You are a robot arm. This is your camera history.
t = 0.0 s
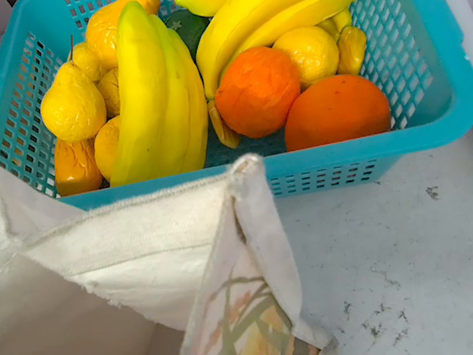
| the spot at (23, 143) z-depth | 35 cm. |
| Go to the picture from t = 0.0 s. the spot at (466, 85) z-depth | 25 cm. |
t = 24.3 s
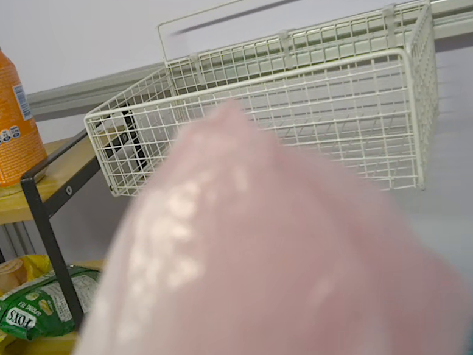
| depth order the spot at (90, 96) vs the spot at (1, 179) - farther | The spot at (90, 96). |
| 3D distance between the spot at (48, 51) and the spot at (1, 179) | 31 cm. |
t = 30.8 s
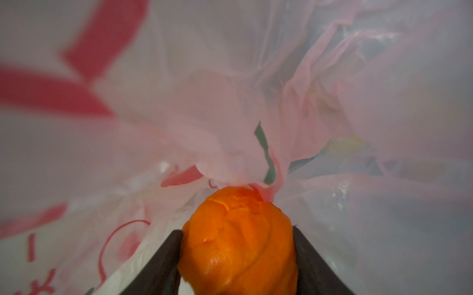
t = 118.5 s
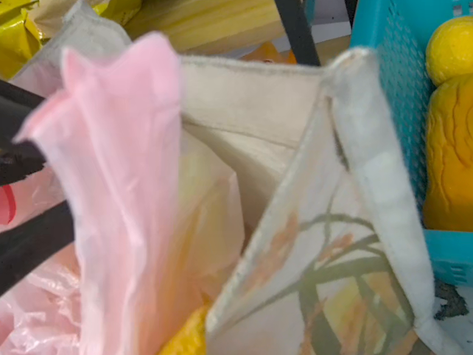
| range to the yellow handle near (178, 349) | 9 cm. |
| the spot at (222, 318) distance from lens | 10 cm. |
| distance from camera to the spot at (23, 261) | 10 cm. |
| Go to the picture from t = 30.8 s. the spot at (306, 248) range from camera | 7 cm. |
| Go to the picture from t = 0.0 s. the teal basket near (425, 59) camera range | 28 cm. |
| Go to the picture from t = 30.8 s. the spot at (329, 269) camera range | 6 cm. |
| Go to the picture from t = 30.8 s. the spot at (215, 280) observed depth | 6 cm. |
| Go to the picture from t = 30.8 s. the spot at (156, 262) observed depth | 7 cm. |
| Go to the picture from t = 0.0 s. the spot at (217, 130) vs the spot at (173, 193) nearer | The spot at (173, 193). |
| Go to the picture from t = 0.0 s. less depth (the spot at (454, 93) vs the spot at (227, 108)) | The spot at (454, 93). |
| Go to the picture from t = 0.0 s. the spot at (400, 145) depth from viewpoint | 24 cm. |
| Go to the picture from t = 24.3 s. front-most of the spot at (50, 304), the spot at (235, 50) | The spot at (50, 304). |
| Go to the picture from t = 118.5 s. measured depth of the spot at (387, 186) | 13 cm. |
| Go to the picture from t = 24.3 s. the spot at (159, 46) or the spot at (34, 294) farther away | The spot at (159, 46). |
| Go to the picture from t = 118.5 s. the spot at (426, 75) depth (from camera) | 37 cm. |
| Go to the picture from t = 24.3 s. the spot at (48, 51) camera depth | 56 cm. |
